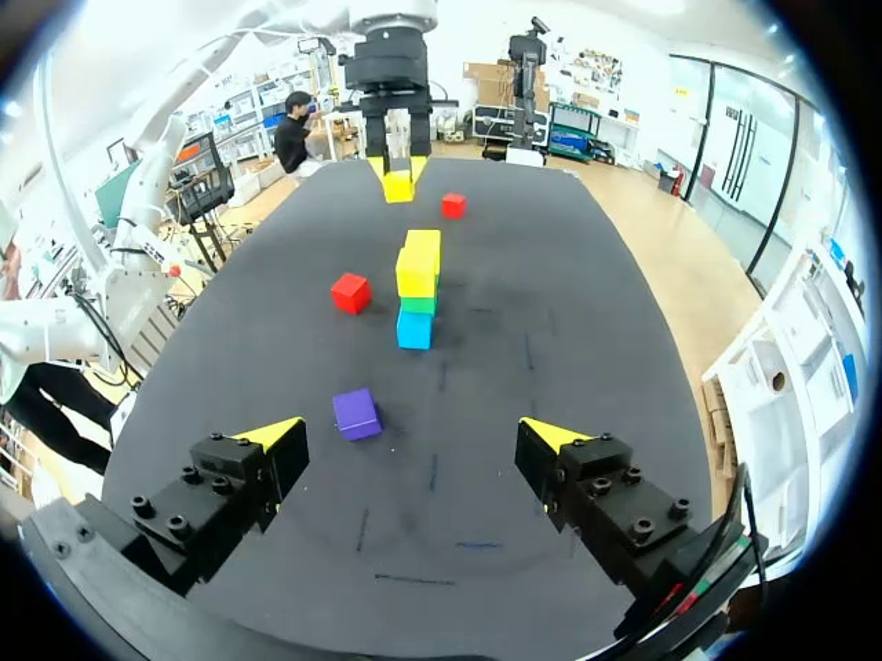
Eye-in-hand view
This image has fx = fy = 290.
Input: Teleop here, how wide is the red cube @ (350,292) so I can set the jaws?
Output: about 4.5 cm
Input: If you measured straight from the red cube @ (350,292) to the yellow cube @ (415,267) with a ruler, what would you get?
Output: about 10.2 cm
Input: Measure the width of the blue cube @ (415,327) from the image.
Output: about 3.1 cm
